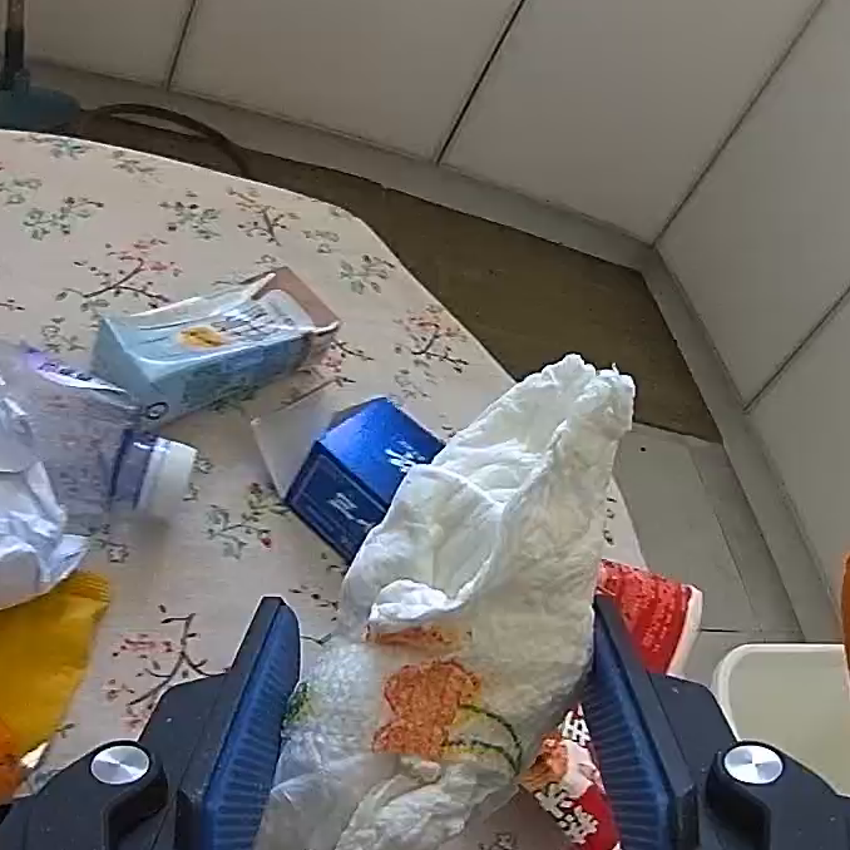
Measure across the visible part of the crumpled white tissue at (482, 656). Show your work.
Real size ~ 3.8 cm
Endpoints: (341, 600), (579, 695)
Size in pixels = sqrt((579 - 341)**2 + (695 - 600)**2) = 256 px
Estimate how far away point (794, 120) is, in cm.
96.1
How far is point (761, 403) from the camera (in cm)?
96.2
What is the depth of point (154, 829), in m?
0.068
